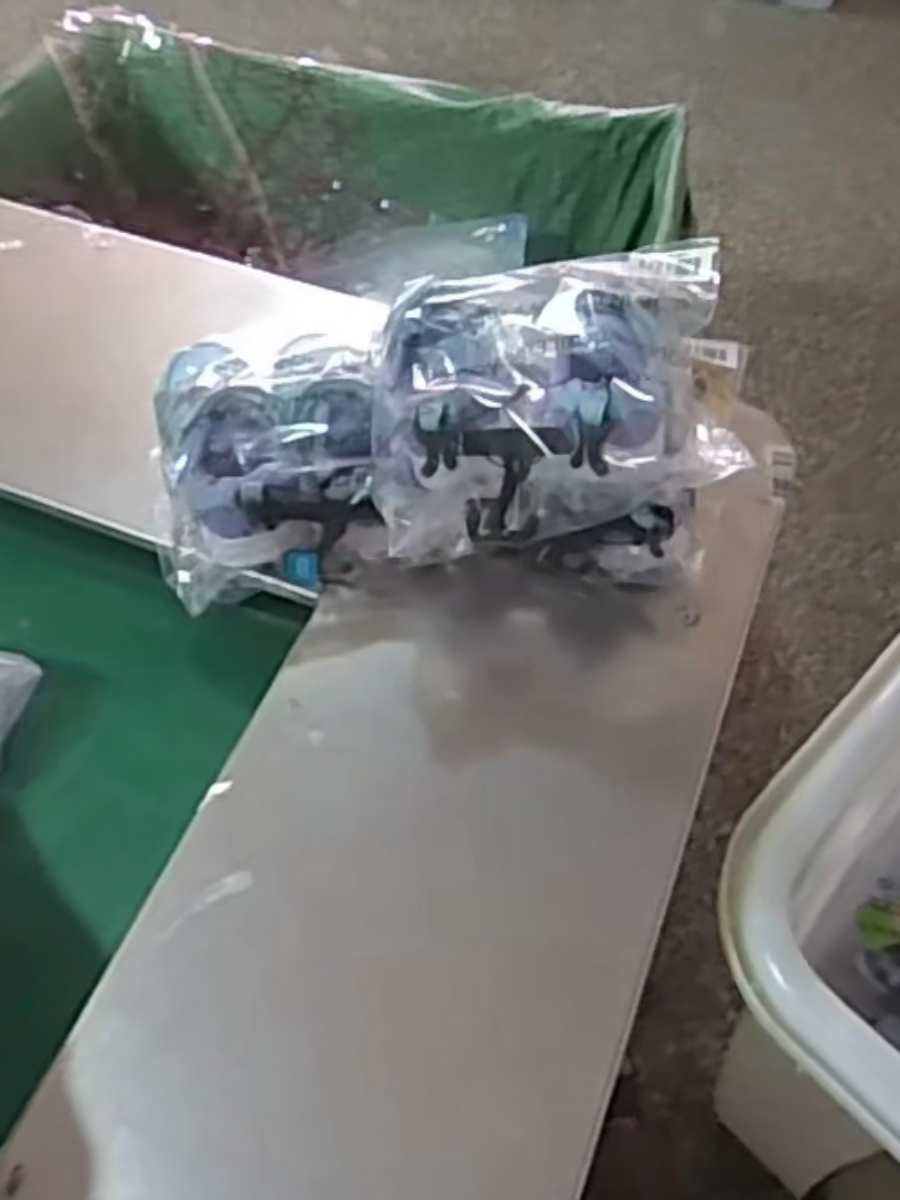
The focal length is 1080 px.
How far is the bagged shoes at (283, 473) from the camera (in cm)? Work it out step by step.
Edges: (231, 336), (230, 602)
Physical size: about 16.8 cm
Apparent size = sqrt((231 - 230)^2 + (602 - 336)^2) = 266 px
Depth = focal length * physical size / apparent size = 1080 * 16.8 / 266 = 68.2 cm
